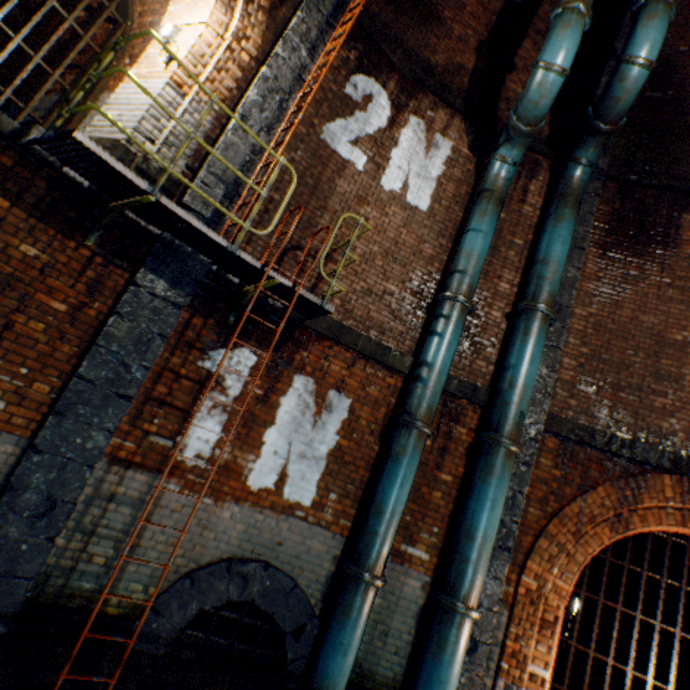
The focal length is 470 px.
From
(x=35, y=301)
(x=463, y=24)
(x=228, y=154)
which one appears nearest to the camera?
(x=35, y=301)

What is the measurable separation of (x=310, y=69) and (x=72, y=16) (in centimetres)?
381

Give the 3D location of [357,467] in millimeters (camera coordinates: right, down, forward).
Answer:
(205, 1737, 6927)

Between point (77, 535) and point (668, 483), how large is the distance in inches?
296

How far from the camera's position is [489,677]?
640 centimetres

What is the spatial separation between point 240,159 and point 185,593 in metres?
5.40

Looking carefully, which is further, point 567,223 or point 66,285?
point 567,223

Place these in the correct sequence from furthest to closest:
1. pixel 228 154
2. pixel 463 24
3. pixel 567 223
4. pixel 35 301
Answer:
1. pixel 463 24
2. pixel 567 223
3. pixel 228 154
4. pixel 35 301

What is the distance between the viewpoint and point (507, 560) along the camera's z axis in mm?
6589

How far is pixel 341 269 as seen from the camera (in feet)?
21.4

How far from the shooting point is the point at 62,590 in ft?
18.0

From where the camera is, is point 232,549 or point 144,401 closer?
point 144,401

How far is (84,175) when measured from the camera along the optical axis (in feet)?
16.4

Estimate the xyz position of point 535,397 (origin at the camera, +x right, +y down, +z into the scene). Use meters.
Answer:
(2.96, 0.79, 7.16)

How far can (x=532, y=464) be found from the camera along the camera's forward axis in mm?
6904

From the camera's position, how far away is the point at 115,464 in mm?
5712

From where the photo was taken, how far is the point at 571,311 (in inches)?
295

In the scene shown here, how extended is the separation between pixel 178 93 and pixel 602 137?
6.48 meters

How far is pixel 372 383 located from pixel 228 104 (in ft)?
14.5

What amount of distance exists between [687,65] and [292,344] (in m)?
9.40

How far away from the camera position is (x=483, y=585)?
21.4 ft

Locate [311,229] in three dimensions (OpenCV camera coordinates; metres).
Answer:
(-0.48, -1.76, 7.04)
